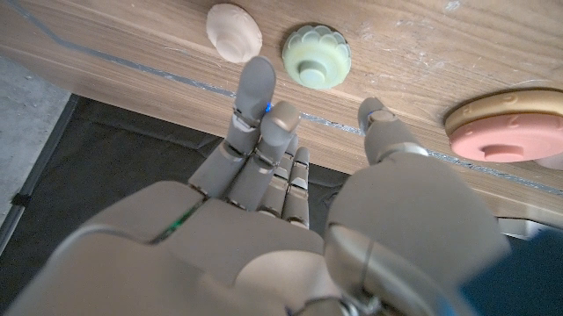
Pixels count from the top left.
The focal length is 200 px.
quick q: the surface at (69, 17) under 130mm from the cam? (yes/no)
no
For this image, determine the depth of the surface at (250, 29). Use millimetres. Digits only.
166
How much distance separates the camera from the surface at (440, 110), in millimetres? Digits only.
219
